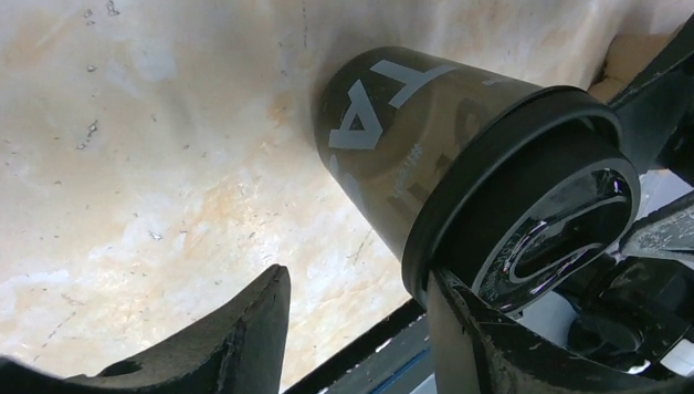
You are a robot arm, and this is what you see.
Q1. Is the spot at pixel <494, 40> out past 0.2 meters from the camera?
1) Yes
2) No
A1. 1

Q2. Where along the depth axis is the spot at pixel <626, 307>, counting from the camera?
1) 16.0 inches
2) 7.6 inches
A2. 1

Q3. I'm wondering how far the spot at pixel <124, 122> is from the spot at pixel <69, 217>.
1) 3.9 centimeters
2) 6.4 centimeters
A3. 1

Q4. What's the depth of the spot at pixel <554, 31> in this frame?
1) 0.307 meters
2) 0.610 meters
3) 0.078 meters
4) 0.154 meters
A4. 1

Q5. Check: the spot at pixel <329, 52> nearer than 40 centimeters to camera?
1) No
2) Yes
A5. 2

